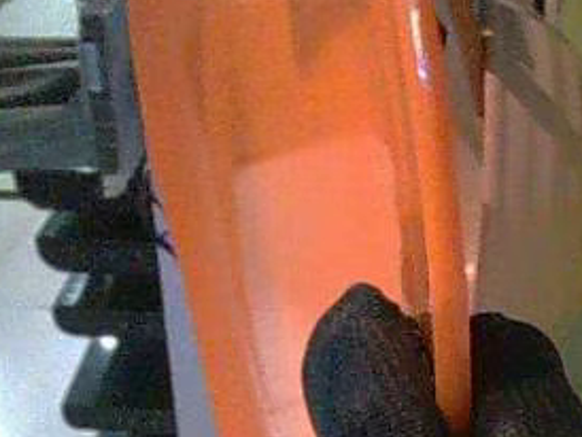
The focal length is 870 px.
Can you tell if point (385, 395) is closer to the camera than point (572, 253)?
yes
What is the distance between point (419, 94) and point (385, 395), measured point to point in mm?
27 millimetres
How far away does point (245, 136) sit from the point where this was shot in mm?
230 millimetres
